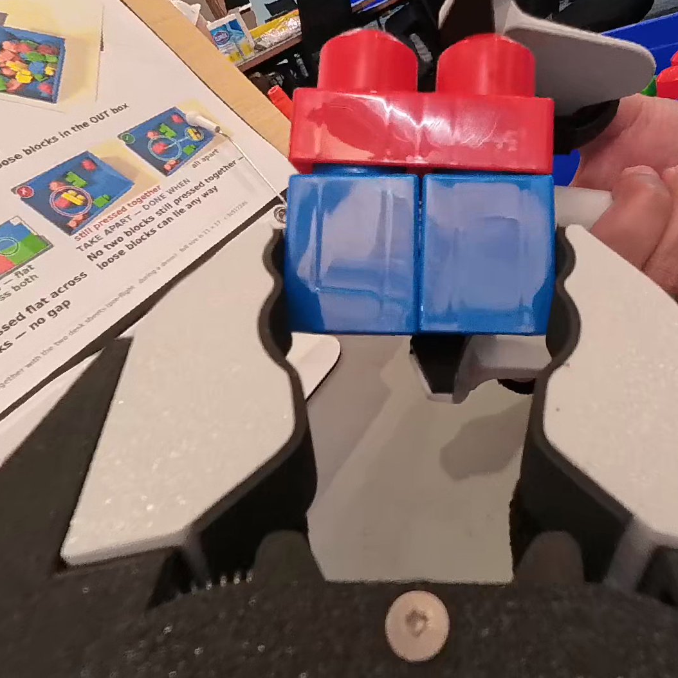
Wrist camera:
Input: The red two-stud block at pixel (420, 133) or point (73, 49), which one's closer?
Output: The red two-stud block at pixel (420, 133).
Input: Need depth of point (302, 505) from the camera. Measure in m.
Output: Roughly 0.082 metres.
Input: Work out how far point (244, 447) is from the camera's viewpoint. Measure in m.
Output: Roughly 0.076 metres.
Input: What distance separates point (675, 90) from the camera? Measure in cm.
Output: Roughly 35.6 centimetres.
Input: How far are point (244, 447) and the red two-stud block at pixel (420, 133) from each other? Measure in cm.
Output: Roughly 7.6 centimetres.
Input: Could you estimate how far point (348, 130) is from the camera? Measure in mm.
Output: Roughly 114 millimetres.
